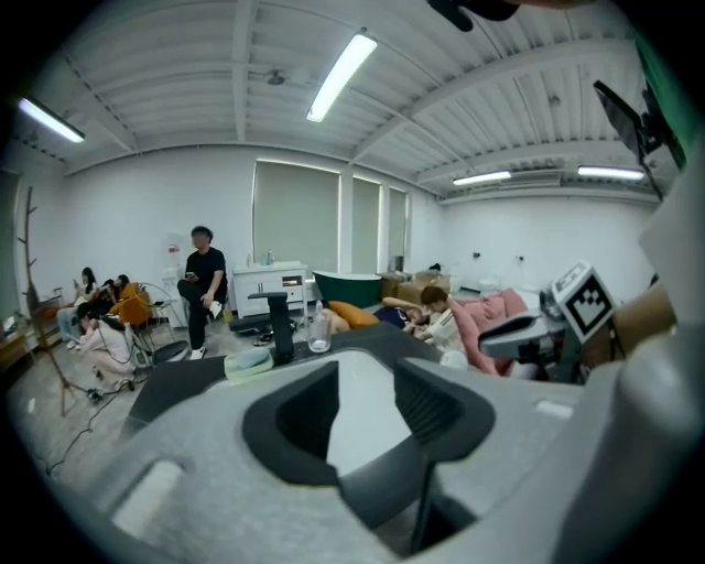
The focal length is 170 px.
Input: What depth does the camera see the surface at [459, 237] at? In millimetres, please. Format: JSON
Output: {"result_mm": 4045}
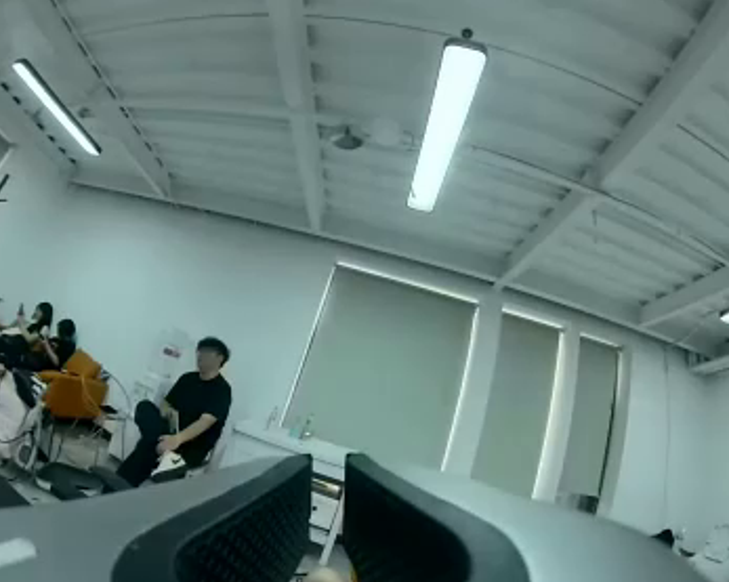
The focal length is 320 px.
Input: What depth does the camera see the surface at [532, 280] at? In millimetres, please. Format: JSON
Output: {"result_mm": 2911}
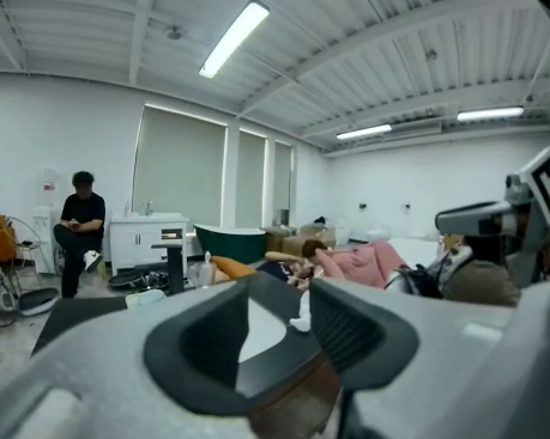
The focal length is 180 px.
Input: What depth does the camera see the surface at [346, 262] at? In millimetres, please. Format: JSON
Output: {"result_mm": 887}
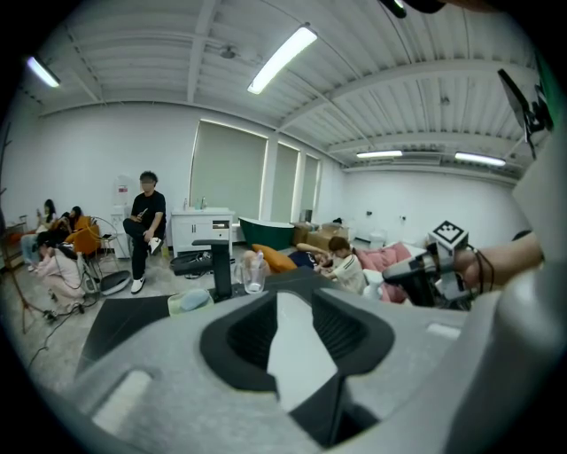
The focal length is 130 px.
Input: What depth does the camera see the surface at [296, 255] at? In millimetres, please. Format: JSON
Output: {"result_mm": 1601}
